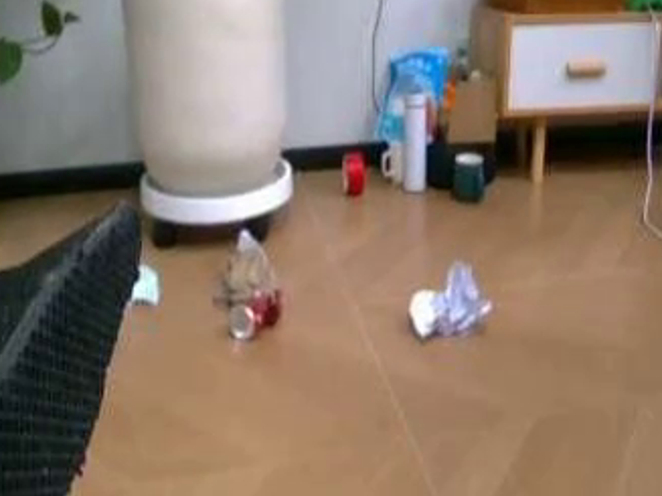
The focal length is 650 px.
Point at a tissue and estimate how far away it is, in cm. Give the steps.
Location: (450, 306)
Edge pixels: (414, 333), (479, 285)
Span in the image = √((479 − 414)² + (333 − 285)²) = 81 px
Real span ≈ 14.9 cm
Distance = focal length × real span / span in the image = 650 × 14.9 / 81 = 119.6 cm
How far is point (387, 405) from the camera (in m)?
1.085
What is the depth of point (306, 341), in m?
1.266
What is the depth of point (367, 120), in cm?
219.4
